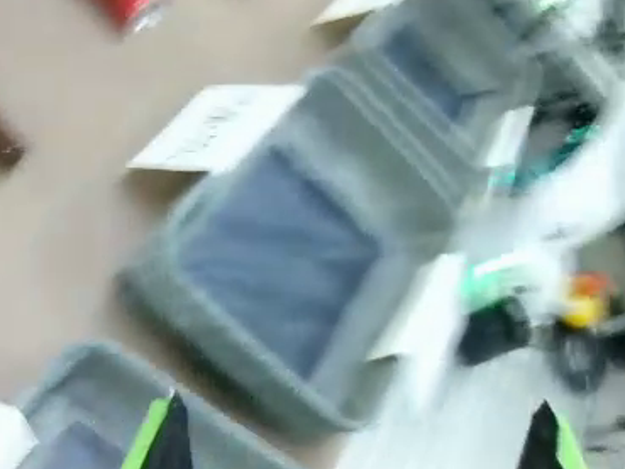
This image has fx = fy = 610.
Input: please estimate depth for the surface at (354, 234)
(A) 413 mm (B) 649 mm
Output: B
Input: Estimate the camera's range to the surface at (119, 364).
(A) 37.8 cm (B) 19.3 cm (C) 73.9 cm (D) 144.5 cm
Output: A
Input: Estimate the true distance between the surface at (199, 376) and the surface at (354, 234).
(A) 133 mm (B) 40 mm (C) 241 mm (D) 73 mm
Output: C
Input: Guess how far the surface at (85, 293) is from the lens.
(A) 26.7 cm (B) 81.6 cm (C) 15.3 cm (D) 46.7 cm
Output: D
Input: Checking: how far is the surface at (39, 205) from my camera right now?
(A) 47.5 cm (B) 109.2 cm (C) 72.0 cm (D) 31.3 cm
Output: A
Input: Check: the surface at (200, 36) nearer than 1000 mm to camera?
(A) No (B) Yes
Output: B
